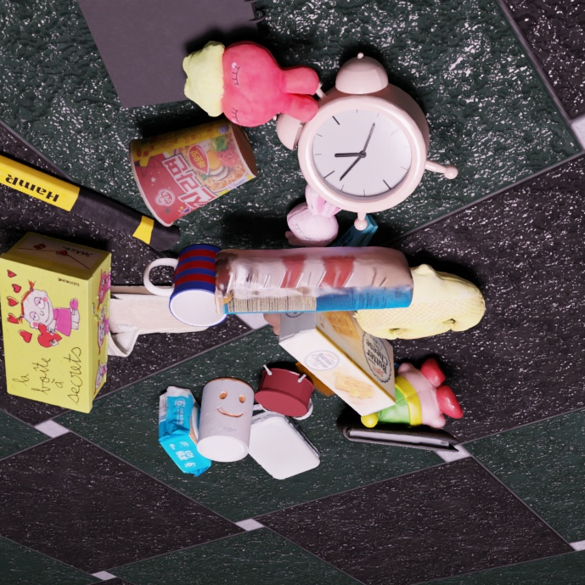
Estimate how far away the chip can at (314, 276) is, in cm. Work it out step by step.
Edges: (216, 282), (411, 276)
True size across the view ≈ 23.0 cm
Size in pixels = √((411 − 216)² + (282 − 276)²) = 195 px
Focal length ≈ 780 px
Distance from the camera = focal length × true size ÷ size in pixels = 780 × 23.0 ÷ 195 = 92.0 cm
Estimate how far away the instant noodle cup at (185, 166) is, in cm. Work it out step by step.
Edges: (136, 186), (252, 148)
True size across the view ≈ 12.9 cm
Size in pixels = √((252 − 136)² + (186 − 148)²) = 122 px
Distance from the camera = focal length × true size ÷ size in pixels = 780 × 12.9 ÷ 122 = 82.5 cm
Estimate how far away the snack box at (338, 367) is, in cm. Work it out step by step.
Edges: (285, 313), (392, 405)
True size across the view ≈ 19.1 cm
Size in pixels = √((392 − 285)² + (405 − 313)²) = 141 px
Distance from the camera = focal length × true size ÷ size in pixels = 780 × 19.1 ÷ 141 = 105.7 cm
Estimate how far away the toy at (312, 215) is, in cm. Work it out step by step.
Edges: (307, 184), (307, 246)
True size across the view ≈ 7.3 cm
Size in pixels = 246 − 184 = 62 px
Distance from the camera = focal length × true size ÷ size in pixels = 780 × 7.3 ÷ 62 = 91.8 cm
